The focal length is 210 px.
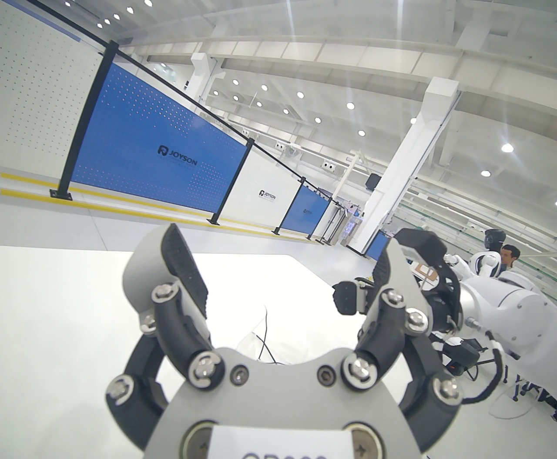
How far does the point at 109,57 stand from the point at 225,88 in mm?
5130

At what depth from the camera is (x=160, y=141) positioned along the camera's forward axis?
1787 millimetres

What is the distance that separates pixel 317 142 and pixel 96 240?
5.474 metres

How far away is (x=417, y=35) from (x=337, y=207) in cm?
358.1

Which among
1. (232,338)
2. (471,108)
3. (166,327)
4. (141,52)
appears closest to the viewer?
(166,327)

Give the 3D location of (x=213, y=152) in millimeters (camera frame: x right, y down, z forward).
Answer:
(-732, -827, 2203)

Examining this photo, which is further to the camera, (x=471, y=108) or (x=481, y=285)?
(x=471, y=108)

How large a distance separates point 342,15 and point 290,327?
5.602 m

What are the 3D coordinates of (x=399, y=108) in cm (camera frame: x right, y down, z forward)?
(251.5, -261.0, 434.5)

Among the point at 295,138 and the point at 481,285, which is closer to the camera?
the point at 481,285

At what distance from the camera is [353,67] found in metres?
4.169

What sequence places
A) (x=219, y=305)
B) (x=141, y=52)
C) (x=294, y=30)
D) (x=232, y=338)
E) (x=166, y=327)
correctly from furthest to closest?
(x=141, y=52) > (x=294, y=30) > (x=219, y=305) > (x=232, y=338) > (x=166, y=327)

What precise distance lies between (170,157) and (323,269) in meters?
2.560

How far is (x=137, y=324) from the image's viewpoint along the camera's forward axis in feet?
0.928

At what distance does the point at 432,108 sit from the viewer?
355.0 cm

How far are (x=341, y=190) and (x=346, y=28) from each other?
11.372ft

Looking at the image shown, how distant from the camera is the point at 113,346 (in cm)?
24.1

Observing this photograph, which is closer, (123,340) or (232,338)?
(123,340)

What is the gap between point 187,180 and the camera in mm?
2175

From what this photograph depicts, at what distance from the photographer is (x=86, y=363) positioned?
0.209 m

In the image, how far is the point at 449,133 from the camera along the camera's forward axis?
4176 millimetres

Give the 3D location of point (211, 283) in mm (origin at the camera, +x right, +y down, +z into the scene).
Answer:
(-158, 119, 461)

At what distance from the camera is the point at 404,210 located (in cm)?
545.0
